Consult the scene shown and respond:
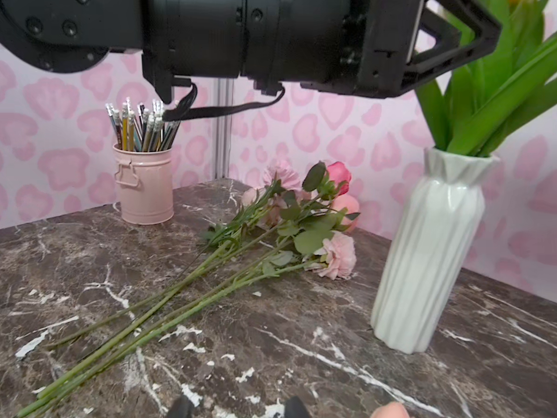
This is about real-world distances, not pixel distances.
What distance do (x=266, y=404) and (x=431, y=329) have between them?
17.5 cm

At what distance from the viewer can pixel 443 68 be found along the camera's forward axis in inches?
8.16

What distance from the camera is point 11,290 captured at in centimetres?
31.7

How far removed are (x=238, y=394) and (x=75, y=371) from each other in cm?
13.7

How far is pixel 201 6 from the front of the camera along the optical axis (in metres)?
0.158

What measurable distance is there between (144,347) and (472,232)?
0.306 metres

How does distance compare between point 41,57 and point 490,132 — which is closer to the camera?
point 41,57

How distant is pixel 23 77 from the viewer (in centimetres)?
47.5

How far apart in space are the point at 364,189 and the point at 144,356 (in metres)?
0.486

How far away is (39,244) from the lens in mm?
409

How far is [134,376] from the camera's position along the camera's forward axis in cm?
24.7

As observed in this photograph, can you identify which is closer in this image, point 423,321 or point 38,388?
point 38,388

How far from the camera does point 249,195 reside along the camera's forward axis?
21.54 inches

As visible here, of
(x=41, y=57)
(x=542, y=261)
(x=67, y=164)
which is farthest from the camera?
(x=67, y=164)

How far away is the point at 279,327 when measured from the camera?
331mm

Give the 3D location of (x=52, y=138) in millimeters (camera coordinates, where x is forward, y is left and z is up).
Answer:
(527, 411, 119)

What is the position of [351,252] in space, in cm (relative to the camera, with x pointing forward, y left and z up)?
(42.8, -9.3, -5.6)

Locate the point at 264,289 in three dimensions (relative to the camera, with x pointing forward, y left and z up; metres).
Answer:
(0.387, 0.019, -0.095)

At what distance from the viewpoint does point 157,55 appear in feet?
0.534

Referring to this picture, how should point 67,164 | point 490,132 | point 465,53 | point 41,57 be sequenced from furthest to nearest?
1. point 67,164
2. point 490,132
3. point 465,53
4. point 41,57

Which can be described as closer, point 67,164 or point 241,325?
point 241,325

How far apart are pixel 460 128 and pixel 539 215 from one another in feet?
1.038

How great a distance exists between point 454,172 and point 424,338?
0.500ft
